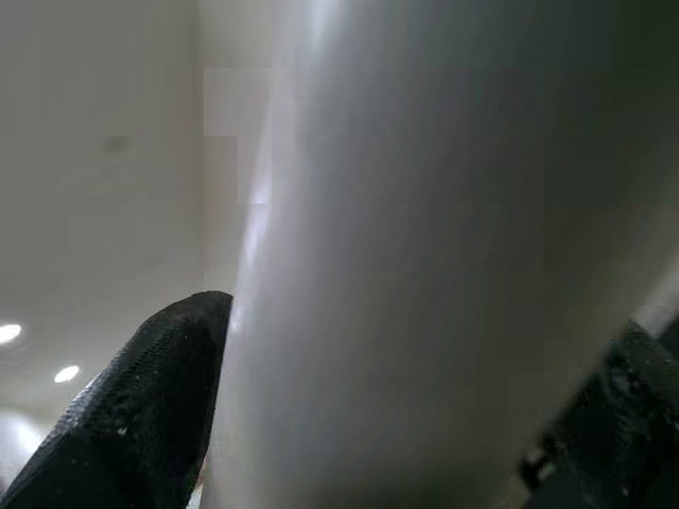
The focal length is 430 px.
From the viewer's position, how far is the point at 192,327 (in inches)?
2.81

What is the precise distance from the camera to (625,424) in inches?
2.48

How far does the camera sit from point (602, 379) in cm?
6.3

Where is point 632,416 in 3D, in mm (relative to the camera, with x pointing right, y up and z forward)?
(42, -24, 62)

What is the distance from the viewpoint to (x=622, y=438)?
0.06 metres

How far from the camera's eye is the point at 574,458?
0.226 ft

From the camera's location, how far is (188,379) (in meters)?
0.07

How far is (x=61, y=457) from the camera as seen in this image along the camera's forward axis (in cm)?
5.4

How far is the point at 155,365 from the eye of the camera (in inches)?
2.58

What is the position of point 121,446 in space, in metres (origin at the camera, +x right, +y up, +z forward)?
(-0.030, -0.026, 0.058)

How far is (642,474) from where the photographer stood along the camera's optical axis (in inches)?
2.44
